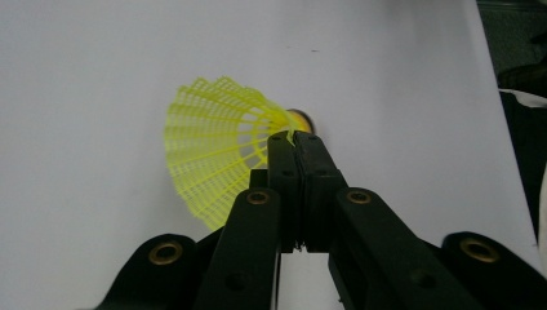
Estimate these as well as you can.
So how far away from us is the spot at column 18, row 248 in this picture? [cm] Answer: approximately 15.3 centimetres
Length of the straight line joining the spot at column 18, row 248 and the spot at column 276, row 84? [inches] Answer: approximately 7.0 inches
